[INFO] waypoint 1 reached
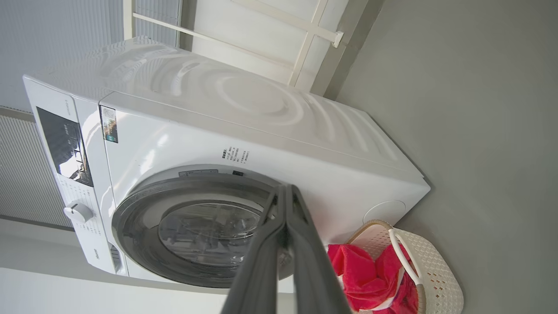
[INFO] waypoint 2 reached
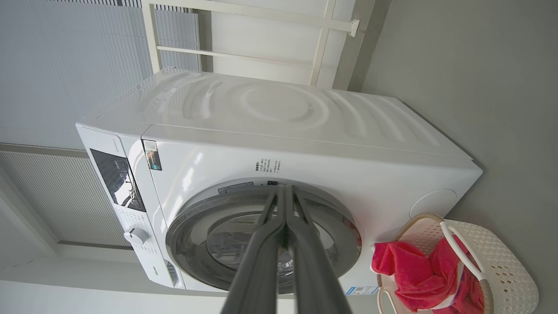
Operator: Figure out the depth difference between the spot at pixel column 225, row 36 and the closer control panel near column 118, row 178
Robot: roughly 682 millimetres
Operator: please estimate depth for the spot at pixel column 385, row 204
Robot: roughly 487 millimetres
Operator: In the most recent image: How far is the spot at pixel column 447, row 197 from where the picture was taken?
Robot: roughly 473 millimetres
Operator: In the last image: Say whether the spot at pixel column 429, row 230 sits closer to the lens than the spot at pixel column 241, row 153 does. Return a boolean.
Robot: false
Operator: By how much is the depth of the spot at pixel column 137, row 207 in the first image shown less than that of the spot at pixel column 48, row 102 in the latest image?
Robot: 828 millimetres
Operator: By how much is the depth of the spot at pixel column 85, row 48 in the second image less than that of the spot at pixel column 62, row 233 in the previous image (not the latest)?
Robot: 458 millimetres
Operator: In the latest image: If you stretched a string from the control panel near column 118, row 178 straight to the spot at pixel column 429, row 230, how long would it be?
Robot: roughly 704 millimetres
